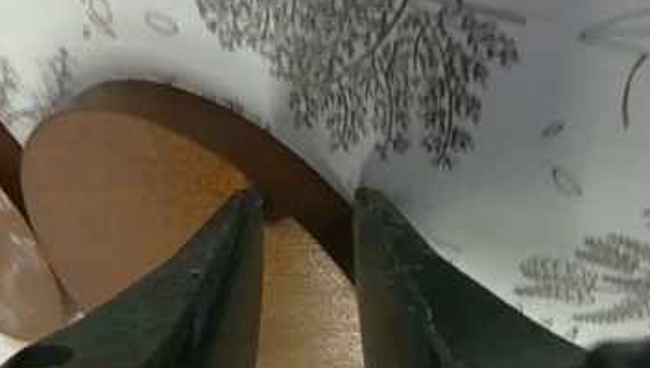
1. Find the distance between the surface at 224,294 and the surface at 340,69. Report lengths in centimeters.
Roughly 5.2 cm.
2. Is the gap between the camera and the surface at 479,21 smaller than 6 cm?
No.
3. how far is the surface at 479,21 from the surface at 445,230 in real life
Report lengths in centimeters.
Roughly 4.4 cm.
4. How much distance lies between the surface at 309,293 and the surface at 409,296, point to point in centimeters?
Roughly 7.2 cm.
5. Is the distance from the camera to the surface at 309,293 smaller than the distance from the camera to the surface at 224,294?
No.
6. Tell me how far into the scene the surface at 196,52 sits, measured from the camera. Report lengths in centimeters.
Roughly 15.3 cm.
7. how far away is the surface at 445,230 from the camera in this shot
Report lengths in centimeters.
Roughly 14.6 cm.
